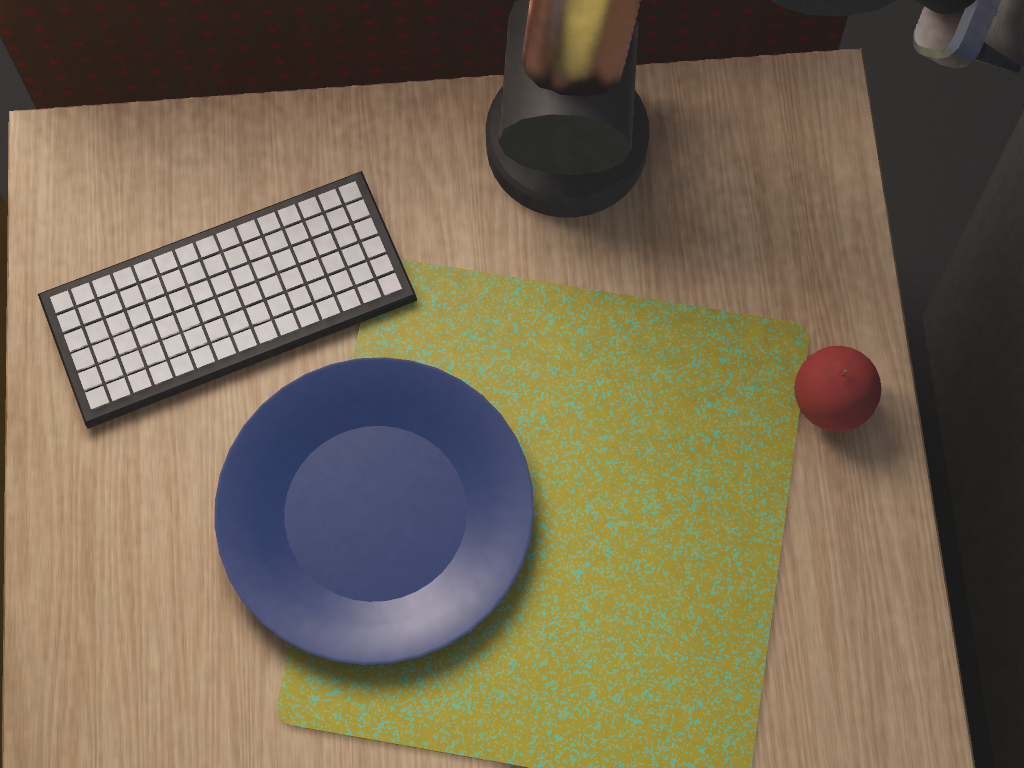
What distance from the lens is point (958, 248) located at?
7.429 ft

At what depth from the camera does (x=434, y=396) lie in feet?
5.464

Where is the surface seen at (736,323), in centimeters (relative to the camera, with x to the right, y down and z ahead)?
(19.4, -5.2, 170.1)

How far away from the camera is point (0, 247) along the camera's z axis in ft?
6.366

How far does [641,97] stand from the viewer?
1.780 meters

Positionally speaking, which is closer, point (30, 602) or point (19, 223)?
point (30, 602)

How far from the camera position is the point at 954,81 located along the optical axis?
258.7 cm

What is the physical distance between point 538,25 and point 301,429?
1.302 ft

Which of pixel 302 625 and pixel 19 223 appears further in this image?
pixel 19 223

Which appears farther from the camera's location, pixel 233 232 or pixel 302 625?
pixel 233 232

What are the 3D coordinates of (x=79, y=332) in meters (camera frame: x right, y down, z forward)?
(-0.370, -0.044, 1.686)

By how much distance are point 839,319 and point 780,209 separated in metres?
0.114

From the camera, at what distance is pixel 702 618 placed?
1.613 m

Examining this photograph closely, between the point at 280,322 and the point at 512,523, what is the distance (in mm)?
267

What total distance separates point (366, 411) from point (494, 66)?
1.455ft

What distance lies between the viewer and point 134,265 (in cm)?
170.7

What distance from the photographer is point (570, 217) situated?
1.740m
